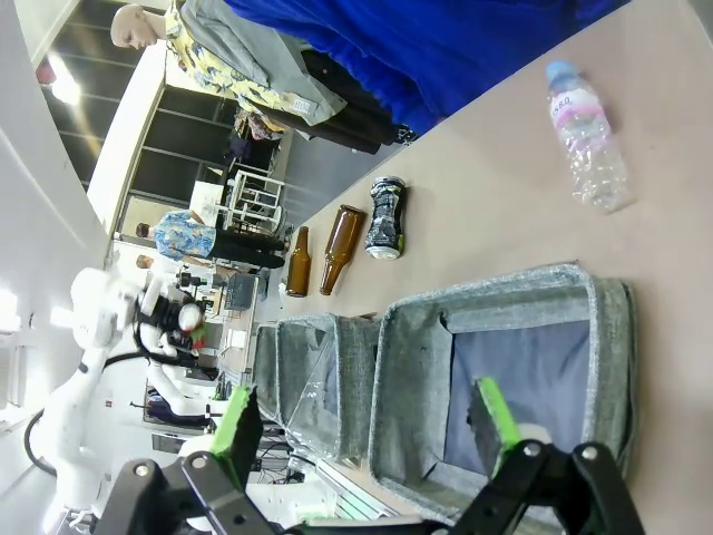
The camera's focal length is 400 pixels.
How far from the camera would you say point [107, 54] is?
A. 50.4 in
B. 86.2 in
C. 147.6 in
C.
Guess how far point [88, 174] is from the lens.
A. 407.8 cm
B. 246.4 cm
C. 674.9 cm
A.
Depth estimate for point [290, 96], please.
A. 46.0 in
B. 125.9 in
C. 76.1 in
A.
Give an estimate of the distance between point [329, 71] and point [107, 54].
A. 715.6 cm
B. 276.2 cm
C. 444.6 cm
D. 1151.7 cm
C.
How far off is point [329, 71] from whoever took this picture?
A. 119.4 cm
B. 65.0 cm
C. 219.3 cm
A.
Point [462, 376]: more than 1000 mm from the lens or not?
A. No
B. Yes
A.
